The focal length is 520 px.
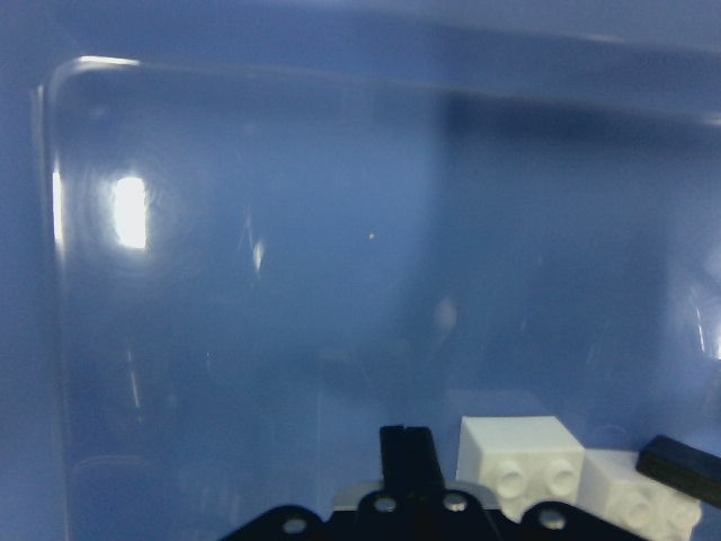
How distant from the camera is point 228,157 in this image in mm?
141

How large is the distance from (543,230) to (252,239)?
8.6 cm

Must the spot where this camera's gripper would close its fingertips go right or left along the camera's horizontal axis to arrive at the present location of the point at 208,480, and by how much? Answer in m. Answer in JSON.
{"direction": "left", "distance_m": 0.060}

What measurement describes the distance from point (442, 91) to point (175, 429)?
125 mm

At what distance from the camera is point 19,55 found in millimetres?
116

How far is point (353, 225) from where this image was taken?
5.88 inches

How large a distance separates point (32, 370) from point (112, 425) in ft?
0.094

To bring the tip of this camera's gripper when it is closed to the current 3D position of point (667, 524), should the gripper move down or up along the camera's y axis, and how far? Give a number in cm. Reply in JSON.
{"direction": "down", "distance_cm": 2.1}

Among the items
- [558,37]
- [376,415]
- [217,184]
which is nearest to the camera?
[558,37]

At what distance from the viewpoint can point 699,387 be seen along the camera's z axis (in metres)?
0.178

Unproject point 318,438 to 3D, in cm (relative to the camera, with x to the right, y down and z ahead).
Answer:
(-1.4, 5.2, 16.4)

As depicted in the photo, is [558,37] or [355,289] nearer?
[558,37]

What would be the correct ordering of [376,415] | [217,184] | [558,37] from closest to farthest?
[558,37], [217,184], [376,415]

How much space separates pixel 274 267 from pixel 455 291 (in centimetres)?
5.5

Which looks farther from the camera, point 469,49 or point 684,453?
point 684,453

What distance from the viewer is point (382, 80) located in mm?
140

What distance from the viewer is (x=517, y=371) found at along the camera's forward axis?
0.167 meters

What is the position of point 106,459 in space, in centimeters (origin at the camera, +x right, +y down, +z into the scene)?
(-7.7, 5.6, 15.6)

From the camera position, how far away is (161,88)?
0.442 feet

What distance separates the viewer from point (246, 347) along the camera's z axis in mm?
154

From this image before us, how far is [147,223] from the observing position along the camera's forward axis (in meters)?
0.142

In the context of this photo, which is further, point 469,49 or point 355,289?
point 355,289

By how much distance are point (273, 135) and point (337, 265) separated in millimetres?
40

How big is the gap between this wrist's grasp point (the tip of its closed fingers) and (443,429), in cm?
1.7

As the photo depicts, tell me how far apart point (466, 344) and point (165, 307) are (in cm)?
9.0

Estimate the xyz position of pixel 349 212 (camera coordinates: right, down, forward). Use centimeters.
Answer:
(-0.4, -1.7, 14.8)

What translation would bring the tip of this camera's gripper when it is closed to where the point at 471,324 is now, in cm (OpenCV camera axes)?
(2.1, -4.2, 0.1)
